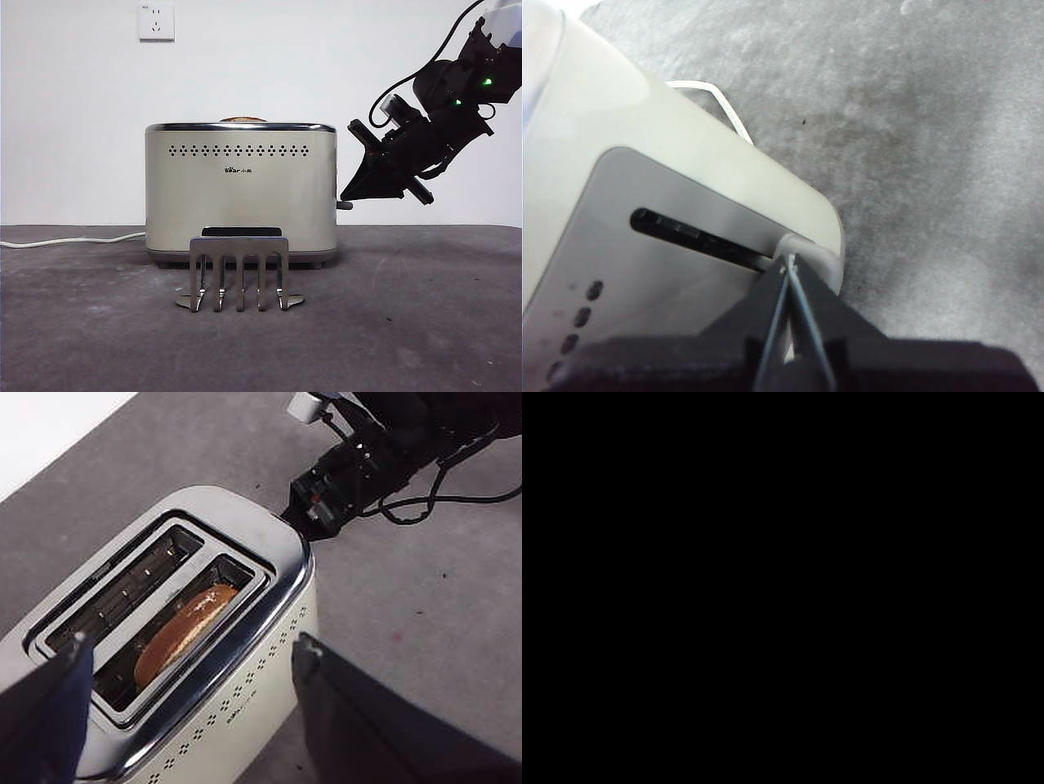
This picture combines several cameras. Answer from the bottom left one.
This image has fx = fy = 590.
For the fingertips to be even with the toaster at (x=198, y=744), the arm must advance 22.8 cm.
